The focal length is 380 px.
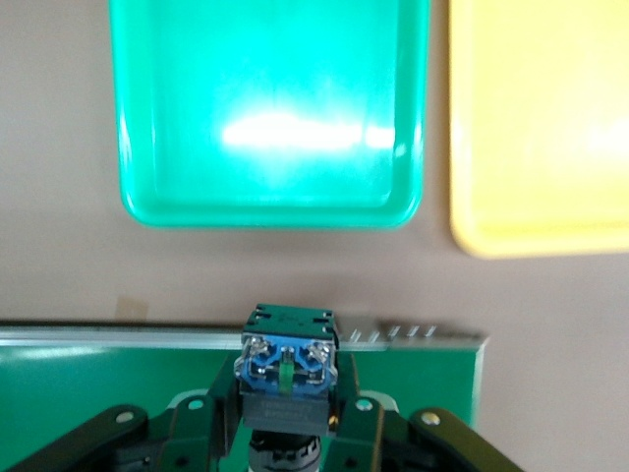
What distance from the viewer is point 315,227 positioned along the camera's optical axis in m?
0.347

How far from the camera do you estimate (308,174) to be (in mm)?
340

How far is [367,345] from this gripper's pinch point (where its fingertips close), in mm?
141

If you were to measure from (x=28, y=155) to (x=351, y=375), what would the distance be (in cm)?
35.3

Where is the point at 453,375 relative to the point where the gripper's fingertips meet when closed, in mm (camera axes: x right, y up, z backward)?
(118, -49, -134)

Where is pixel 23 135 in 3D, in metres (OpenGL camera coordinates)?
(-0.258, 0.090, -0.331)

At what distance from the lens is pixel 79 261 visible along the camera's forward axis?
34.8 centimetres

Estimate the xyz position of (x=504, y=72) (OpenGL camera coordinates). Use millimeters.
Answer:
(164, 144, -330)

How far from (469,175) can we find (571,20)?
16.3 centimetres

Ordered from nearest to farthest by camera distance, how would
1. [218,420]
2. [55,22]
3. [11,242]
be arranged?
[218,420]
[55,22]
[11,242]

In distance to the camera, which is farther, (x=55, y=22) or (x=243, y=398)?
(x=55, y=22)

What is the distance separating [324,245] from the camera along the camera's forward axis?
35.0 cm

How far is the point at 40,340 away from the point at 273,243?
196 mm

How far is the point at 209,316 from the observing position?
35.7cm

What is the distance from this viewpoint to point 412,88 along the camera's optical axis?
1.034 feet

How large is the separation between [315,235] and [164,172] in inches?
5.75

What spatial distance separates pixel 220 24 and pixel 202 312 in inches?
10.05

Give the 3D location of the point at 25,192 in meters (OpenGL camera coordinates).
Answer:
(-0.262, 0.041, -0.338)

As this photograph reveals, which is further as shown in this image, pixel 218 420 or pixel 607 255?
pixel 607 255

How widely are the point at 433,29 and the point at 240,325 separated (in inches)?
12.37

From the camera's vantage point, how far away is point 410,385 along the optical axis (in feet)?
0.974

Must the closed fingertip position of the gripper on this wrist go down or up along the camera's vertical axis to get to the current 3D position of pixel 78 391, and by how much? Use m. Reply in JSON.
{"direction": "down", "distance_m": 0.059}

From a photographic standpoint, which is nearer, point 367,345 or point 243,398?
point 243,398

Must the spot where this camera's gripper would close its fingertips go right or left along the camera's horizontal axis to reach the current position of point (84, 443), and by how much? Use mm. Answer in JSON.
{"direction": "left", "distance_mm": 50}

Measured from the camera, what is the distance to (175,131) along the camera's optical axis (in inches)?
13.09

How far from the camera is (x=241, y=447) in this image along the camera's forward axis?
0.892 ft

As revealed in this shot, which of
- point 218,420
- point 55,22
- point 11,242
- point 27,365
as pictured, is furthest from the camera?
point 11,242
